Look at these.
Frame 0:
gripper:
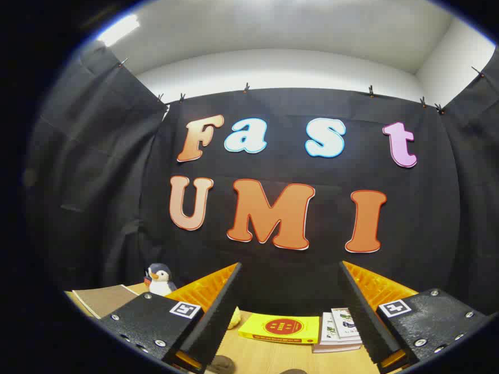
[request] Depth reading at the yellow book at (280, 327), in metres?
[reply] 0.436
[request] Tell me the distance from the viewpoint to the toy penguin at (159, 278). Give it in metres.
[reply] 0.596
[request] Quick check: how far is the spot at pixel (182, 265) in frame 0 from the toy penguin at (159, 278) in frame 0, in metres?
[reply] 0.301
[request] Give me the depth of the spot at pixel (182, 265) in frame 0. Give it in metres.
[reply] 0.890
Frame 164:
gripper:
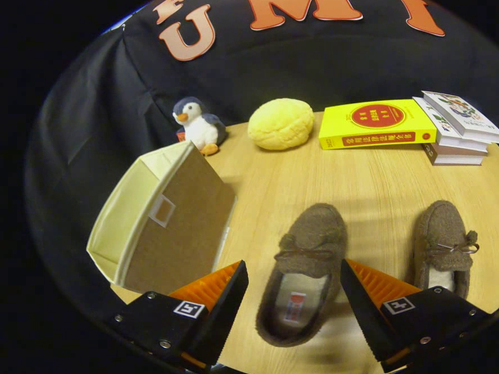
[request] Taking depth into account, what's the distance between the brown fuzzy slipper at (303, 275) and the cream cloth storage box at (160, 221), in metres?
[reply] 0.188
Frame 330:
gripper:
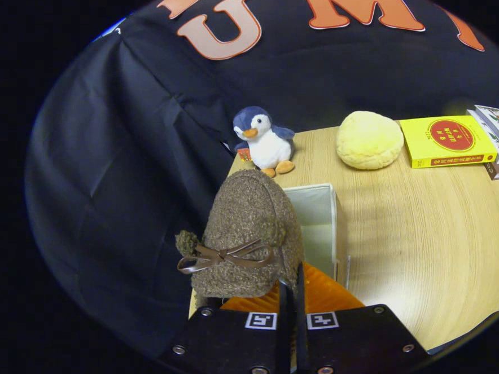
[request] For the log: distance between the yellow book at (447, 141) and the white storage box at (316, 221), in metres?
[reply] 0.412
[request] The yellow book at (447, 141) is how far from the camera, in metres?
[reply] 0.237
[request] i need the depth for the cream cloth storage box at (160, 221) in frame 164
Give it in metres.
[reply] 0.222
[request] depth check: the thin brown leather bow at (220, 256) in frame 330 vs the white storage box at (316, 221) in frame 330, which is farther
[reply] white storage box
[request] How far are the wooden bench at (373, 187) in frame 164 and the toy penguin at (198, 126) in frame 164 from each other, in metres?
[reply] 0.505
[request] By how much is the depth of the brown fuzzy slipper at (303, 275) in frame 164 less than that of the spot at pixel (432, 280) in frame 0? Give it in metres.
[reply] 0.249
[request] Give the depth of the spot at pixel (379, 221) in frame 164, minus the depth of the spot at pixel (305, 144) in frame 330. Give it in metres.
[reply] -0.323
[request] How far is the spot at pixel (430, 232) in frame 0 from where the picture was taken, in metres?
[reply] 0.499
